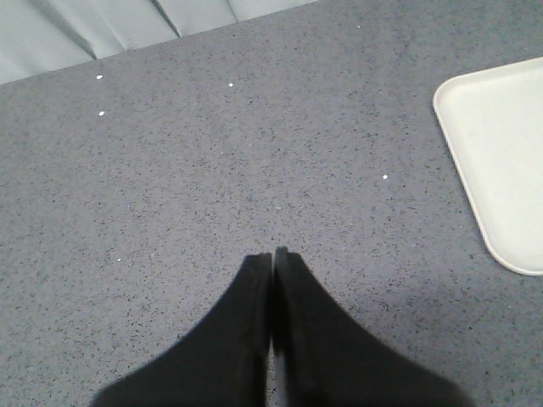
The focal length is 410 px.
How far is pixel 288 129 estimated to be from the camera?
48.9 centimetres

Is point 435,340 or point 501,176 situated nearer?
point 435,340

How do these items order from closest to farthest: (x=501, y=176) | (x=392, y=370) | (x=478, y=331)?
(x=392, y=370) → (x=478, y=331) → (x=501, y=176)

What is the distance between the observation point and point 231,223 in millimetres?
443

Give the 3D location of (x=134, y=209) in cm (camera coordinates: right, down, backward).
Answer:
(-16.0, 2.8, -48.5)

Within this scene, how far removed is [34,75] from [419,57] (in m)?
0.582

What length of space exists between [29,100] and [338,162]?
0.494 metres

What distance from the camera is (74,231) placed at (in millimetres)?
491

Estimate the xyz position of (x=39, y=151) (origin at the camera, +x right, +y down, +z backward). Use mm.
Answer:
(-320, -46, -576)

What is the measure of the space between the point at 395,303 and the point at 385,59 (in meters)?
0.292

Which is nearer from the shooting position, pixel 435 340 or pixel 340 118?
pixel 435 340

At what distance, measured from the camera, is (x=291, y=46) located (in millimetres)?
558

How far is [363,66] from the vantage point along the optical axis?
1.667 feet

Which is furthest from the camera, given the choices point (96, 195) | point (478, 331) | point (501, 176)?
point (96, 195)

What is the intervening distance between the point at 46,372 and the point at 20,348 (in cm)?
4.5

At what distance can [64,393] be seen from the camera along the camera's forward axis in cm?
39.6

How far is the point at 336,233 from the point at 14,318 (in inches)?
14.01

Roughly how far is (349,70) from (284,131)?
0.113 metres

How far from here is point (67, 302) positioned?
44.5 centimetres

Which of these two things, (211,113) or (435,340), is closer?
(435,340)

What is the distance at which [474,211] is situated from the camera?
372mm

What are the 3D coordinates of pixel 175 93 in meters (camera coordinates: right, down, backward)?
(-0.132, -0.124, -0.568)

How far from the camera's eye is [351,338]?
75 millimetres
